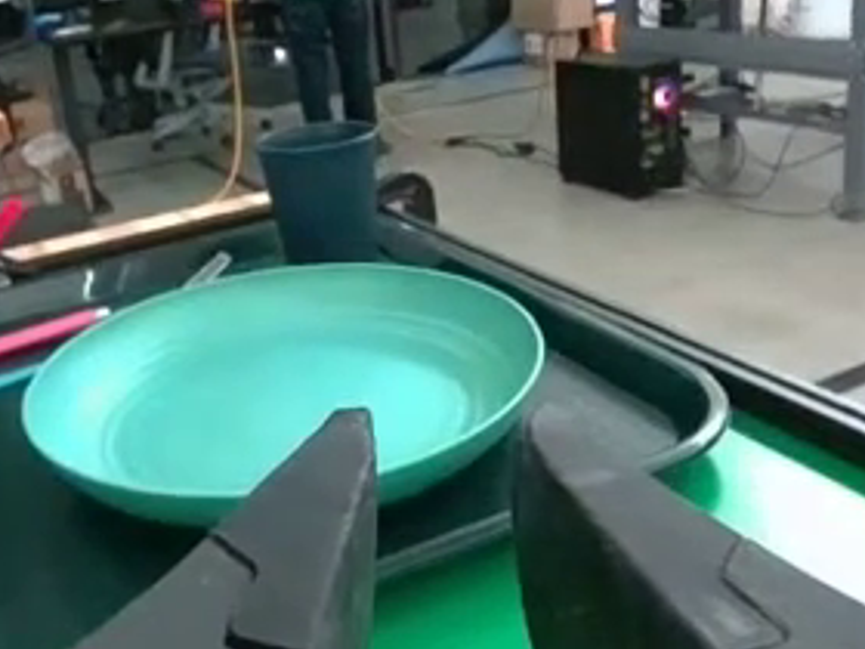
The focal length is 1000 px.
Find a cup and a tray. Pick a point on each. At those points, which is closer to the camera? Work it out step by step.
Cup: at (316, 156), depth ≈ 63.5 cm
Tray: at (35, 560), depth ≈ 41.6 cm
Compare the depths: 41.6 < 63.5
Answer: tray
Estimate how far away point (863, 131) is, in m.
3.34
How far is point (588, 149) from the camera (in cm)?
404.4
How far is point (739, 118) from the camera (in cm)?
392.1
